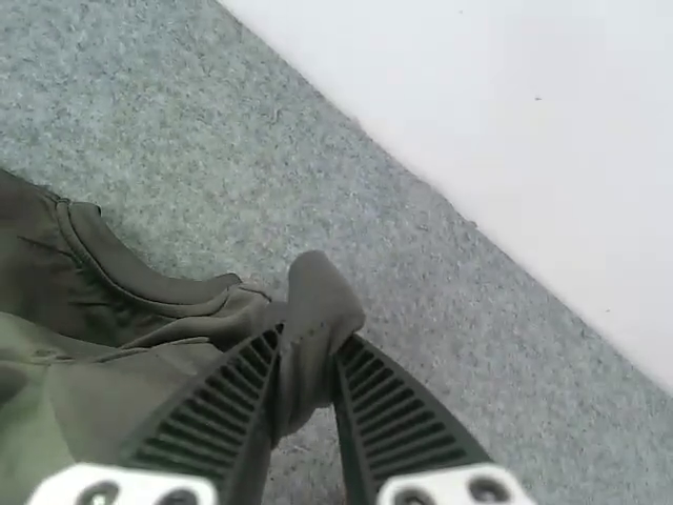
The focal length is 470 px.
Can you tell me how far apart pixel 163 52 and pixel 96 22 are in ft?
0.149

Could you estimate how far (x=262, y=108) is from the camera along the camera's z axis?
36.8cm

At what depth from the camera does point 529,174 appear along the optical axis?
0.377 m

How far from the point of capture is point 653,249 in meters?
0.382

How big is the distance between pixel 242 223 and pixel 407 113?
0.159 metres

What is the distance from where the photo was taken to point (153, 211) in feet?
1.029

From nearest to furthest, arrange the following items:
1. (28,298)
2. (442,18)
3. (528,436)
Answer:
(28,298) < (442,18) < (528,436)

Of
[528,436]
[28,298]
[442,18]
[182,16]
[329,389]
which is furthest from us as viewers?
[528,436]

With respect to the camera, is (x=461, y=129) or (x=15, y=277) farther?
(x=461, y=129)

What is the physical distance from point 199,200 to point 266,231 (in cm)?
5.1

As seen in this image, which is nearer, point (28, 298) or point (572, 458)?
point (28, 298)

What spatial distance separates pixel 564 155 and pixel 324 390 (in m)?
0.304

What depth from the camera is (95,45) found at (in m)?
0.321

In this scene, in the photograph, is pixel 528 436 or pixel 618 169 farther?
pixel 528 436

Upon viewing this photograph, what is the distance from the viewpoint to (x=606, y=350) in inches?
19.06

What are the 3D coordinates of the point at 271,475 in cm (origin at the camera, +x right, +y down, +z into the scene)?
(-4.9, 14.4, 30.9)

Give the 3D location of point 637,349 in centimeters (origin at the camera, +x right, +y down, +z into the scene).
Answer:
(29.6, 9.8, 48.3)

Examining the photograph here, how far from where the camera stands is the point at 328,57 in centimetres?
37.3

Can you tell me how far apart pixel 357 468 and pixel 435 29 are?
30.9 cm

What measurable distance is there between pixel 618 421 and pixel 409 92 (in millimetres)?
379

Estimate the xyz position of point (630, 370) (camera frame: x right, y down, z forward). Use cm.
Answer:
(29.5, 12.2, 49.4)

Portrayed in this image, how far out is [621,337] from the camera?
1.569ft

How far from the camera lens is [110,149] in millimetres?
310
